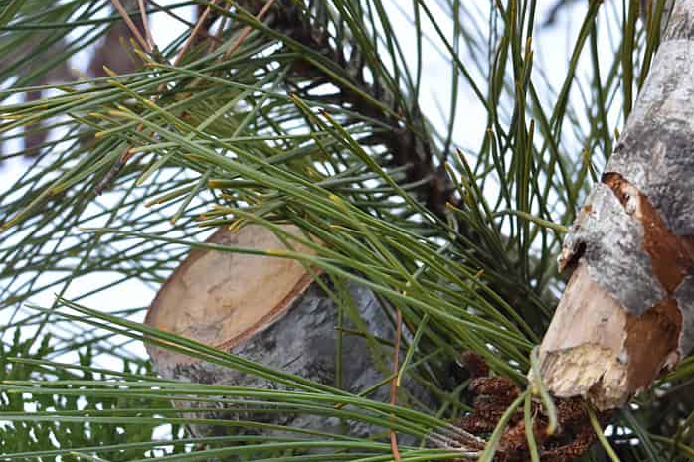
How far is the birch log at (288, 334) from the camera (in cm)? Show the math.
Opposite edges: (145, 327), (391, 327)
Actual span ≈ 7.8 cm
Apparent span = 391 - 145 = 246 px
Focal length ≈ 1270 px
Depth = focal length · actual span / apparent span = 1270 · 7.8 / 246 = 40.3 cm
